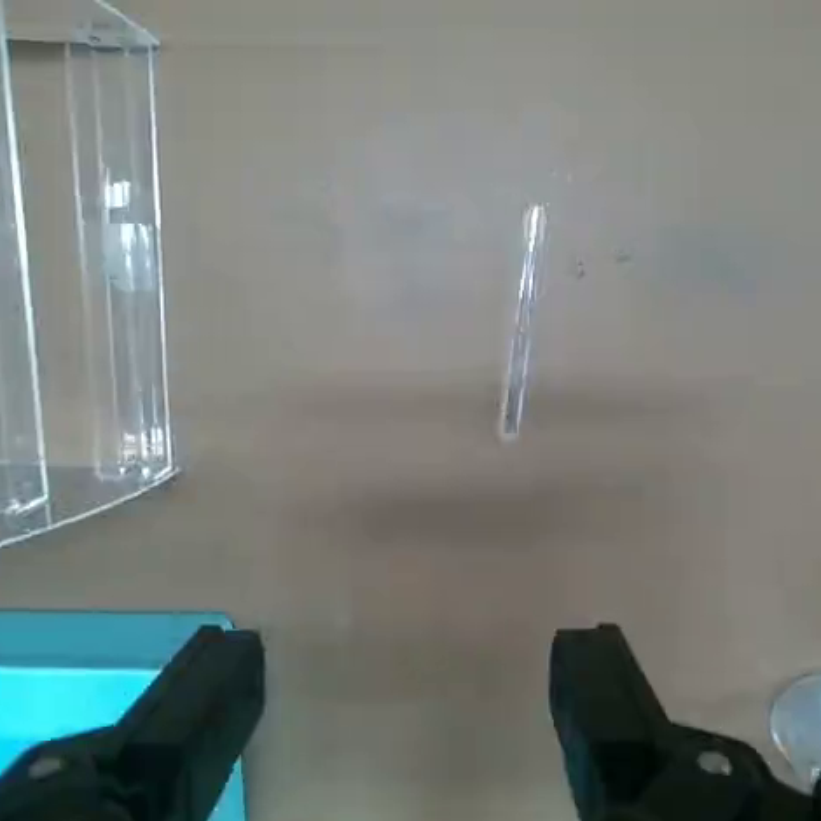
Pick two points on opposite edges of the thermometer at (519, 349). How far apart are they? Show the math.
True span ≈ 17.7 cm
Endpoints: (508, 441), (538, 205)
Span in the image = √((538 - 508)² + (441 - 205)²) = 238 px
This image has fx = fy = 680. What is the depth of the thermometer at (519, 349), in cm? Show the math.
Depth = focal length × true span / span in the image = 680 × 17.7 / 238 = 50.6 cm
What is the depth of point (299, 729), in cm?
57.8
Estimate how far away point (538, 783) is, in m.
0.591
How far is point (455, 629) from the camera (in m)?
0.559
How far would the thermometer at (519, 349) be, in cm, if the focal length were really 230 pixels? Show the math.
Depth = focal length × true span / span in the image = 230 × 17.7 / 238 = 17.1 cm
